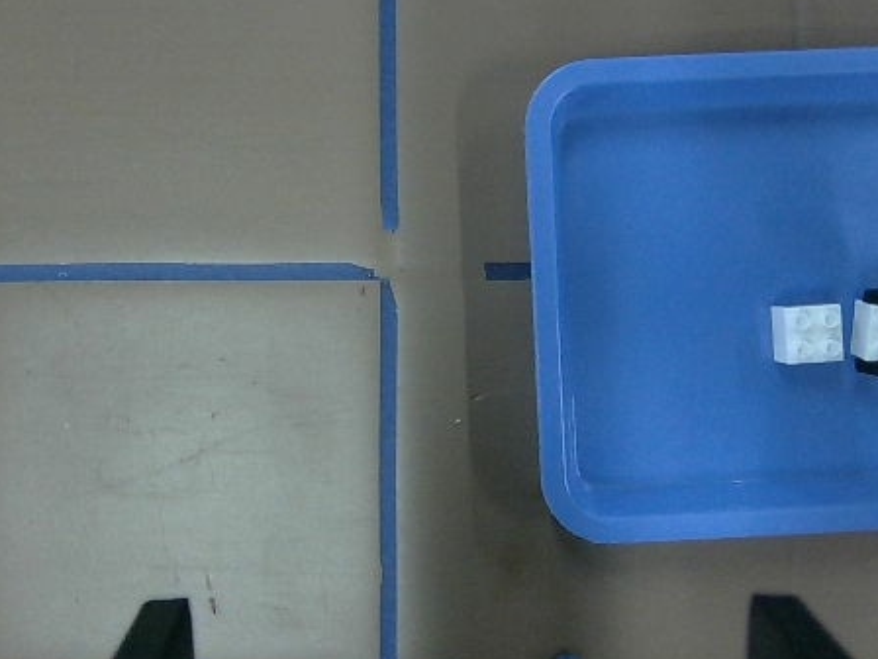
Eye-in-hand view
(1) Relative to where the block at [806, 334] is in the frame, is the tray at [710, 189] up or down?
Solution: Up
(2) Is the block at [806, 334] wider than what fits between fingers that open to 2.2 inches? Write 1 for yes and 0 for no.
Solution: 0
